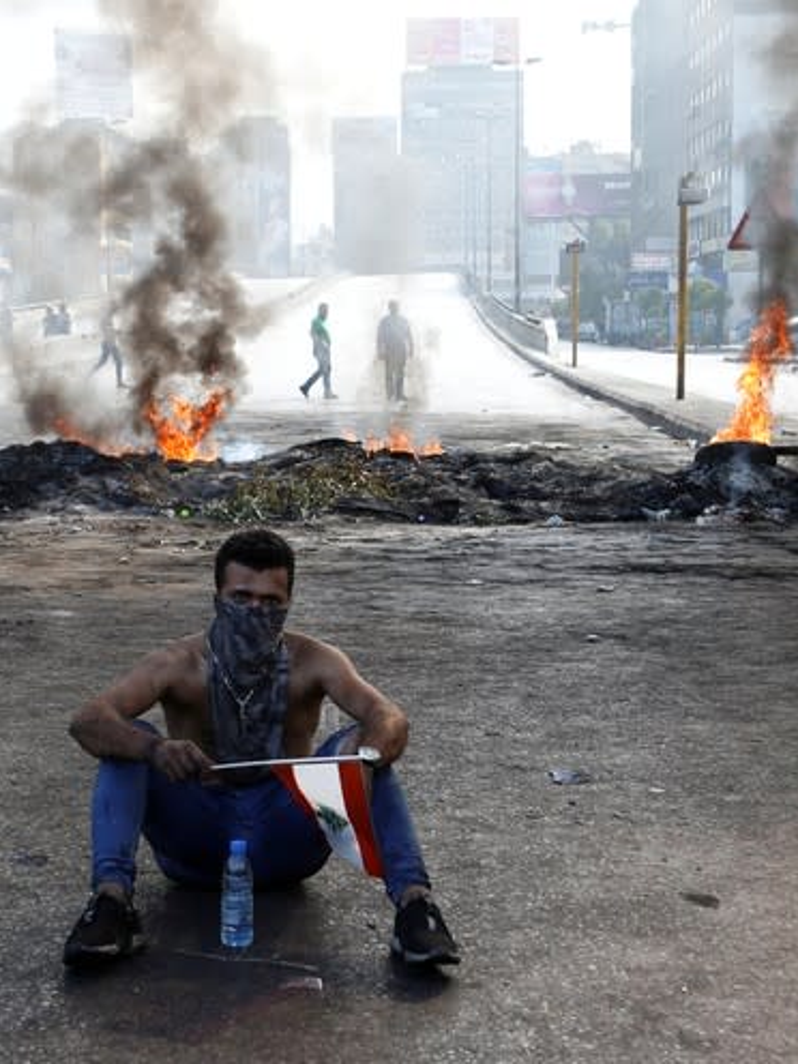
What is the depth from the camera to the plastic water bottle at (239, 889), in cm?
441.4
